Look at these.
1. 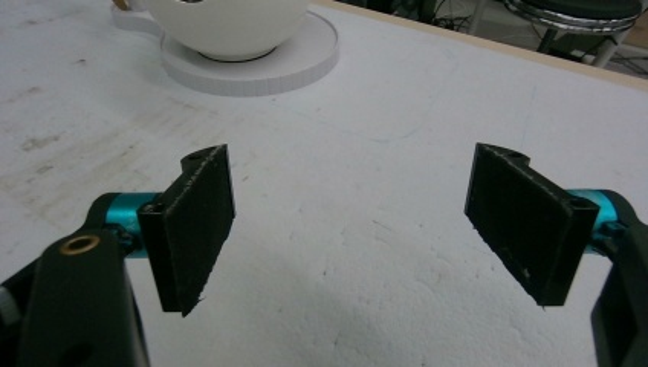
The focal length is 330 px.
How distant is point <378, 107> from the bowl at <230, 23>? A straight line from the bowl at <230, 23> to point <378, 107> would be 4.9 inches long.
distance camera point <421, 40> In this image, the depth of point <421, 40> is roughly 13.9 inches.
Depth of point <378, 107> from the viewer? The z-distance from the camera to point <378, 107> is 10.4 inches.
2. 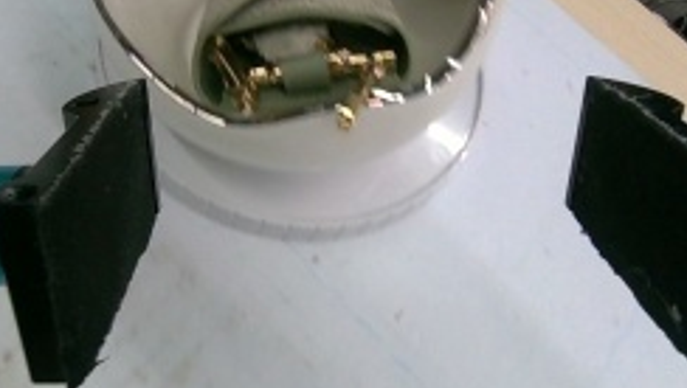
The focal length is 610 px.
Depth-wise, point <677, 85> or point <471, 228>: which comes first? In the depth comparison of point <677, 85> and point <471, 228>, the closer one is point <471, 228>.
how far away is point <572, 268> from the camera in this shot Point <572, 268> is at a depth of 10.5 inches.
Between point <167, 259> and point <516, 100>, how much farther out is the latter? The additional distance from the camera to point <516, 100>, beyond point <167, 259>, is 2.9 inches.
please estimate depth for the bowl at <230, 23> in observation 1 From where the picture was taken, the bowl at <230, 23> in observation 1 is about 9.2 inches away.
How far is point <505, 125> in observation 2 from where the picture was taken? Relative to the camera, point <505, 125> in observation 2 sits at a depth of 11.2 inches.
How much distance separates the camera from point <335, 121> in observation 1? Seen from the camera, point <335, 121> in observation 1 lies at a depth of 9.8 inches.
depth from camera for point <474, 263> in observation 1 The estimated depth of point <474, 263> in observation 1 from the camera is 6.7 inches.
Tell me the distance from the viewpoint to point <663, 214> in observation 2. Relative to the camera, point <663, 214> in observation 2 sits at a depth of 3.6 inches.
